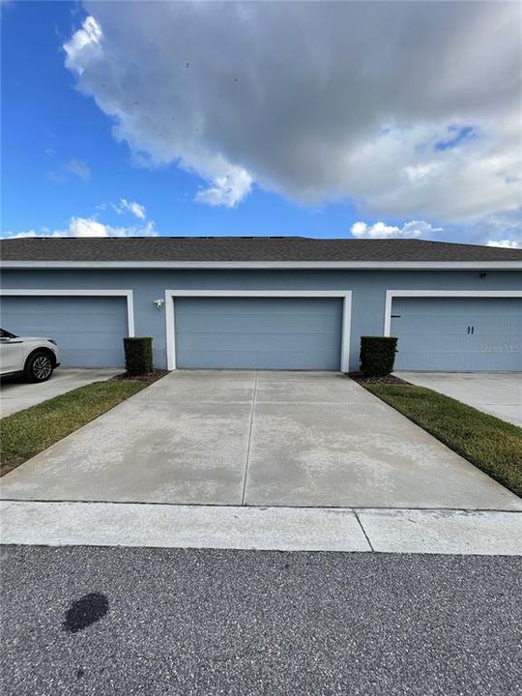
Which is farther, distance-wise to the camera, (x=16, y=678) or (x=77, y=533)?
(x=77, y=533)

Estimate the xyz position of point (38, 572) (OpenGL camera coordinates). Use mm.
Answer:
(-1344, -1356, -2133)

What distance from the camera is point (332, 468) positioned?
3.58 m

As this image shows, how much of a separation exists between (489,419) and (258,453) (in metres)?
3.53

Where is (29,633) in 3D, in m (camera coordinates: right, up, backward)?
(-1.13, -1.40, -1.73)

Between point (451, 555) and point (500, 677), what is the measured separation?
0.81 meters

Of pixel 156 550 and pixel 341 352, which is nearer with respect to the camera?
pixel 156 550

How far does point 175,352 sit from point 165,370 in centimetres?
56

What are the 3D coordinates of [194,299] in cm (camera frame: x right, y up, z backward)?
(-177, 130, -943)

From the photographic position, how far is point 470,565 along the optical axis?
2.21 metres

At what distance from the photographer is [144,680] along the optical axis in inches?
59.2

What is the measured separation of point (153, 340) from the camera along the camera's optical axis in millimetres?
9422

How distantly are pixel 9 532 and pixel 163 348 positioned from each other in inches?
279

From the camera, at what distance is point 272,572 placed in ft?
7.00

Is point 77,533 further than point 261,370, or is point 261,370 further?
point 261,370

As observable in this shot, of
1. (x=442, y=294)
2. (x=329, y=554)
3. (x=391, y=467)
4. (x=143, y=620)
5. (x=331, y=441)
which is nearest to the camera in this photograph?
(x=143, y=620)

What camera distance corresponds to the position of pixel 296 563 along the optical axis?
2217 mm

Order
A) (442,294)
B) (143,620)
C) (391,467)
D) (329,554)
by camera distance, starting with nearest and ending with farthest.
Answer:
1. (143,620)
2. (329,554)
3. (391,467)
4. (442,294)

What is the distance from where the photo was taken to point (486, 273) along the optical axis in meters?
9.03

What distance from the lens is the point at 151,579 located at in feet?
6.81

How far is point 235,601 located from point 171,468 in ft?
5.98

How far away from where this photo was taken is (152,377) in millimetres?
8445

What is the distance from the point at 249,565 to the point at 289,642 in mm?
562
